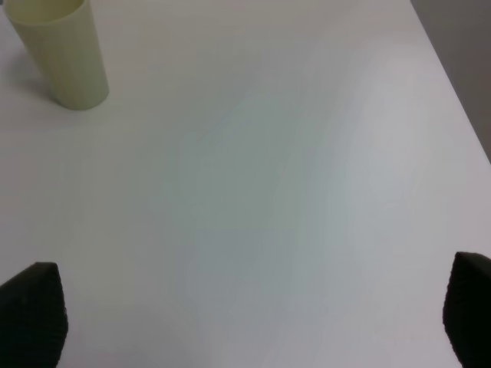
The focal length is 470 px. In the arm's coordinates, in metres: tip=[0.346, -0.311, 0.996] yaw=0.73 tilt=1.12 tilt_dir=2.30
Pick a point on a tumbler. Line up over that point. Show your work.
Tumbler: at (61, 54)
Going straight down, the gripper lands: below the picture
Gap right in the picture ≈ -0.136 m
Gap up in the picture ≈ 0.256 m
Picture right, in the arm's axes = (cos(yaw), sin(yaw)) = (cos(0.73), sin(0.73)) = (0.745, 0.667)
Picture up, in the arm's axes = (-sin(yaw), cos(yaw)) = (-0.667, 0.745)
Move = gap right × picture right + gap up × picture up = -0.136 × (0.745, 0.667) + 0.256 × (-0.667, 0.745) = (-0.272, 0.100) m
Target = tip + move = (0.346, -0.311) + (-0.272, 0.100) = (0.074, -0.211) m
Length of the move = √((-0.272)² + 0.100²) = 0.290 m
Lined up before the move (within 0.02 m)? 0.290 ≥ 0.02, so no
